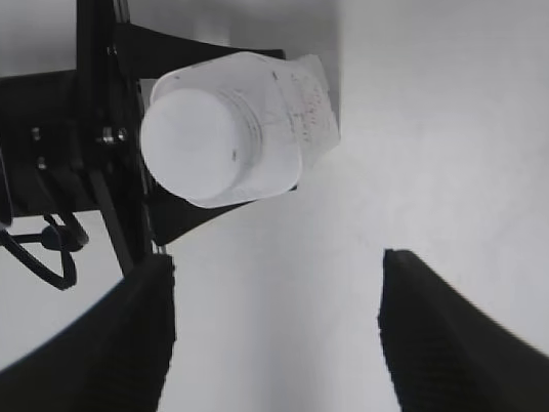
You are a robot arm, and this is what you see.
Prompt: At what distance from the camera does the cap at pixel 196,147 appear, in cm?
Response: The cap at pixel 196,147 sits about 16.8 cm away.

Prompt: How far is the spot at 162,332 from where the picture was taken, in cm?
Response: I'd estimate 11.1 cm.

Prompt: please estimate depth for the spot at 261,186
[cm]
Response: Looks like 18.9 cm.

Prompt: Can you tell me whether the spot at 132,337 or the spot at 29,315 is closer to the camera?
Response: That's the spot at 132,337.

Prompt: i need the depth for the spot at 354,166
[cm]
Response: About 28.7 cm from the camera.

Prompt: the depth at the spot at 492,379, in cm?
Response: Roughly 7.0 cm.

